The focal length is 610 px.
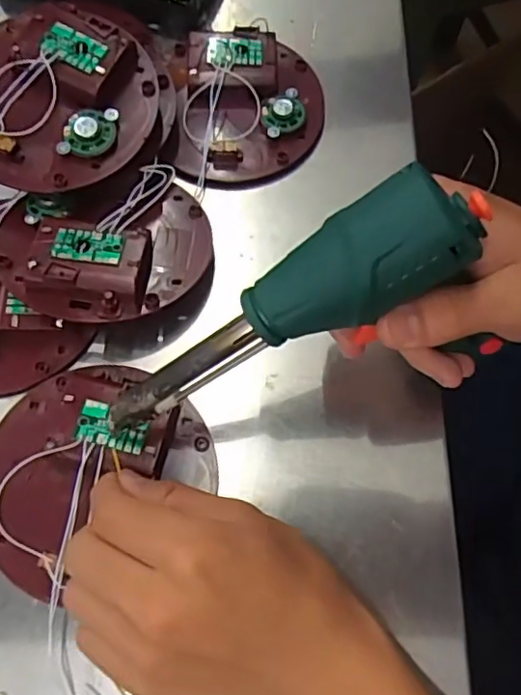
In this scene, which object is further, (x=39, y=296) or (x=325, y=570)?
(x=39, y=296)

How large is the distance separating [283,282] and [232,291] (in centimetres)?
14.2

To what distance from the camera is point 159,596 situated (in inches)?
9.35

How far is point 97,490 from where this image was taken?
0.907ft

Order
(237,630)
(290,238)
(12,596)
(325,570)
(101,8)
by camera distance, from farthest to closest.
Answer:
(101,8), (290,238), (12,596), (325,570), (237,630)

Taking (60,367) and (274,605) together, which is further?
(60,367)

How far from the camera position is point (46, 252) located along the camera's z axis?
0.322 m

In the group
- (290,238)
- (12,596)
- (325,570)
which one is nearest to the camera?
(325,570)

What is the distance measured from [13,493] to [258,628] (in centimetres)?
15.2

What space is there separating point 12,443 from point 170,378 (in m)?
0.117

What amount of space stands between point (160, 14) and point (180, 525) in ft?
1.184

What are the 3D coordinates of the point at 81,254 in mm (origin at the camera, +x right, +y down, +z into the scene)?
(-94, -49, 320)

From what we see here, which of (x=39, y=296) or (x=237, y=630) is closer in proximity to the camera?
(x=237, y=630)

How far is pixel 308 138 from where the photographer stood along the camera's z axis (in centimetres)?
39.8

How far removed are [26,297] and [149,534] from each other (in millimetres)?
148

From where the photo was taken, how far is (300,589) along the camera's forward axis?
256mm

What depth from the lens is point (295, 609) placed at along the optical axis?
25.2 cm

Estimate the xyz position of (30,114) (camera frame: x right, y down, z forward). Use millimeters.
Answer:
(-133, -134, 349)

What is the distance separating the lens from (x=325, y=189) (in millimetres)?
396

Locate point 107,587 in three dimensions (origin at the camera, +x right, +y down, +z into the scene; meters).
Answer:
(-0.062, 0.097, 0.250)

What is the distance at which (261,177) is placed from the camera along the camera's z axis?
391 mm

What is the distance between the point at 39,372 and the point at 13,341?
2.5 cm

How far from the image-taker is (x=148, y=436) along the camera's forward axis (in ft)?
1.037
